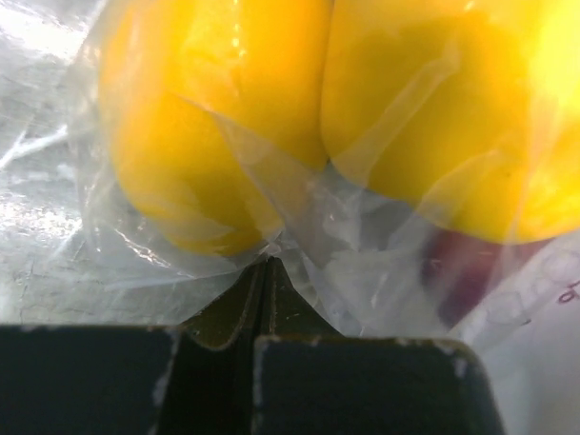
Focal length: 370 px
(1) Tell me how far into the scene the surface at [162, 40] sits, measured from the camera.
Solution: 94 millimetres
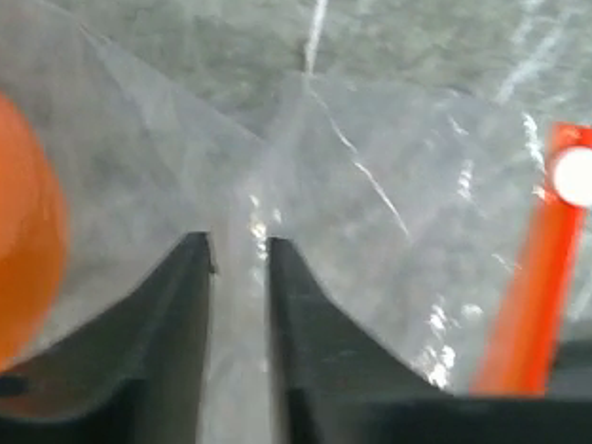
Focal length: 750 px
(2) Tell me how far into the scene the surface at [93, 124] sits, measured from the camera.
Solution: 205 millimetres
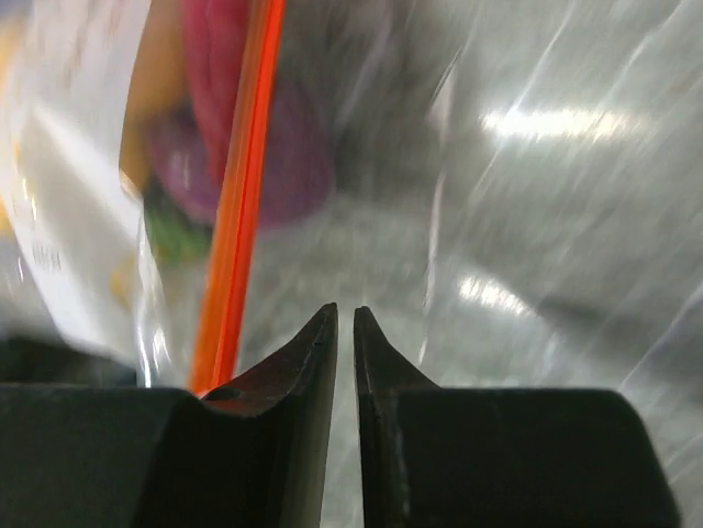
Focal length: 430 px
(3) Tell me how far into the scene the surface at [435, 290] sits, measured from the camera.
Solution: 187 millimetres
